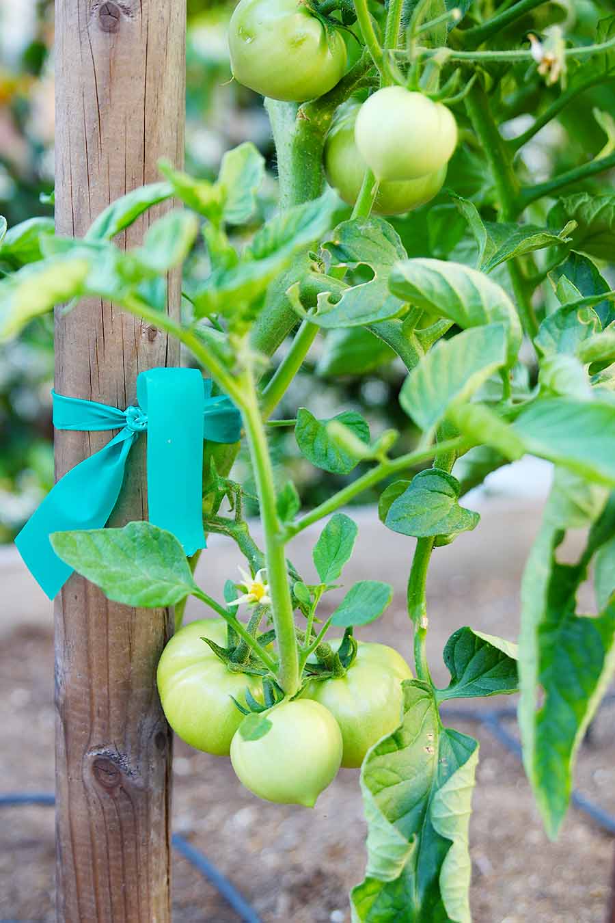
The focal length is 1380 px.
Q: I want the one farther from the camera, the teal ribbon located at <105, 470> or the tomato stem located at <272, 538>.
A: the teal ribbon
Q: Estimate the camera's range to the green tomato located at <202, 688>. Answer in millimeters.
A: ~602mm
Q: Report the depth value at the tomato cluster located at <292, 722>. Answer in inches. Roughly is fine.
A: ~22in
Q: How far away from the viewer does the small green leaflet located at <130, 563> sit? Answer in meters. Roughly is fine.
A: ~0.57m
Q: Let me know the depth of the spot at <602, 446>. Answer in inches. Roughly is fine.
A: ~18in
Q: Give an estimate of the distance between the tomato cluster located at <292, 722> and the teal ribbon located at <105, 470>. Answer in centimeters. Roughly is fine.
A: ~15cm
